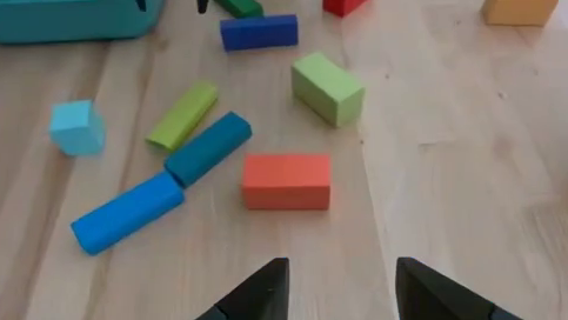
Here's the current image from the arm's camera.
### If someone blew on the light-blue cube located at [75, 127] from the side facing away from the middle of the photo, which way would it drift in the image, right or left?
Right

### Which side of the light-blue cube located at [75, 127] is the orange cube located at [285, 179] not on, left or right?
Left

### Which of the light-blue cube located at [75, 127] or the orange cube located at [285, 179] sits with a smaller gap to the image's lower border?
The orange cube

### Suppose the gripper picks items starting from the bottom of the frame and working up. Which of the light-blue cube located at [75, 127] or the orange cube located at [285, 179] does it pick first?
The orange cube

